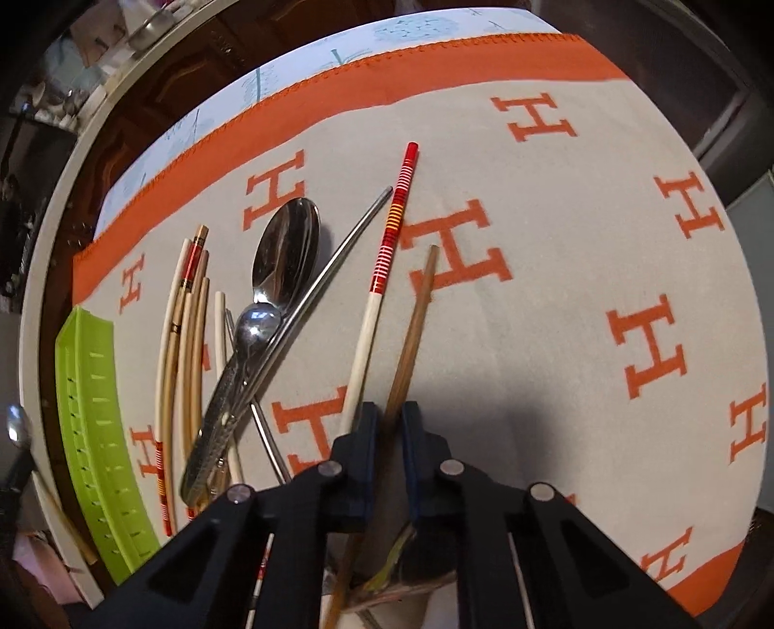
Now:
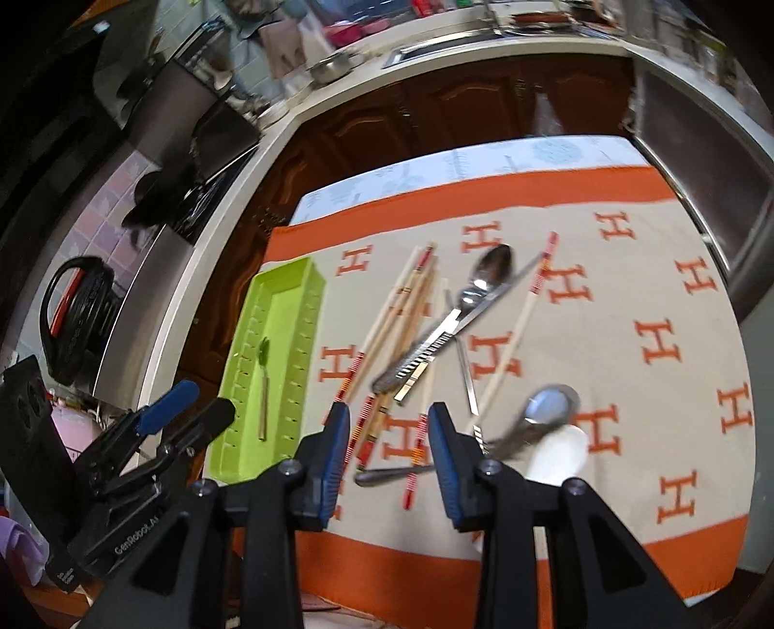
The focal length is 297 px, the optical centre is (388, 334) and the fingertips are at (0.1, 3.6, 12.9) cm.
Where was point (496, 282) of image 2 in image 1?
[285, 291]
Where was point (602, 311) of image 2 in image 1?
[533, 300]
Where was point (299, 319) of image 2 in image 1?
[87, 401]
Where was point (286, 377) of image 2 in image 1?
[102, 486]
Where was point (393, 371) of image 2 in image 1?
[191, 475]
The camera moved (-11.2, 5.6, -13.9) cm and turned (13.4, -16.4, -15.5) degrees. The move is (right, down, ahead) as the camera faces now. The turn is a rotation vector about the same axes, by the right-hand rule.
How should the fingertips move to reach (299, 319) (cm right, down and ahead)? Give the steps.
Match in image 1: (87, 401)
Lens distortion: too large to triangulate
Depth: about 34.0 cm
Right of the camera: about -10.6 cm
Down from the camera: about -1.8 cm
From the fingertips = (right, down, depth) - fingertips = (-10.6, -1.8, 34.0) - (0.1, 3.6, 12.9) = (-10.7, -5.4, 21.1) cm
Between the fingers? no
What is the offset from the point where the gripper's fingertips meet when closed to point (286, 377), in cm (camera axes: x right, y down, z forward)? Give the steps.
Match in image 1: (102, 486)
Lens distortion: too large to triangulate
Depth: about 30.6 cm
Right of the camera: about -11.0 cm
Down from the camera: about 4.7 cm
From the fingertips = (right, down, depth) - fingertips = (-11.0, 4.7, 30.6) - (0.1, 3.6, 12.9) = (-11.1, 1.1, 17.7) cm
Between the fingers? no
